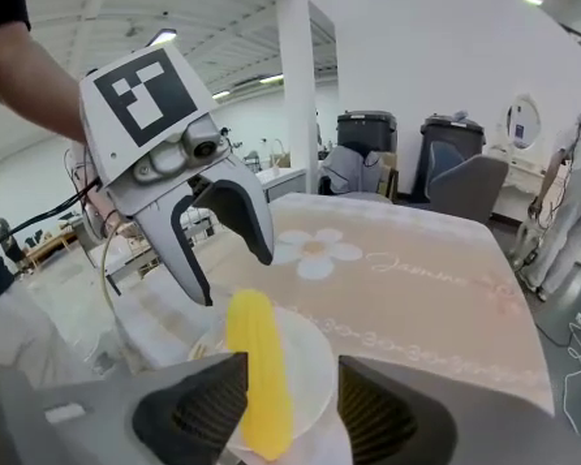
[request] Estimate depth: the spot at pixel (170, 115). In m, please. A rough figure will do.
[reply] 0.13 m
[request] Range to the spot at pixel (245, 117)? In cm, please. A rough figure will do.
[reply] 521 cm
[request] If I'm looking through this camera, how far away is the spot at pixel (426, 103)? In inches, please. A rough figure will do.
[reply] 74 in
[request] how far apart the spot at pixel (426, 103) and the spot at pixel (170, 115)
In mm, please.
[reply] 2816 mm
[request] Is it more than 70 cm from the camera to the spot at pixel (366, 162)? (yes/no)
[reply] Yes
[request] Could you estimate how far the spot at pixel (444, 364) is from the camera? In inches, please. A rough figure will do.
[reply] 6 in
